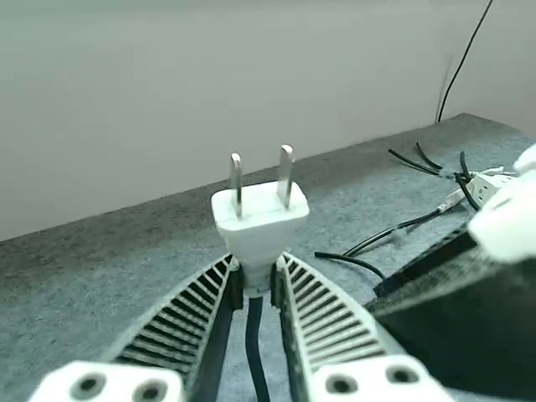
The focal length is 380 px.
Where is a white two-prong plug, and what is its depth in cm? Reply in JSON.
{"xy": [257, 218], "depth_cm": 10.1}
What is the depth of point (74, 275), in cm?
33.1
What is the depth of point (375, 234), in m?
0.364
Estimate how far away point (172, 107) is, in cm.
41.5
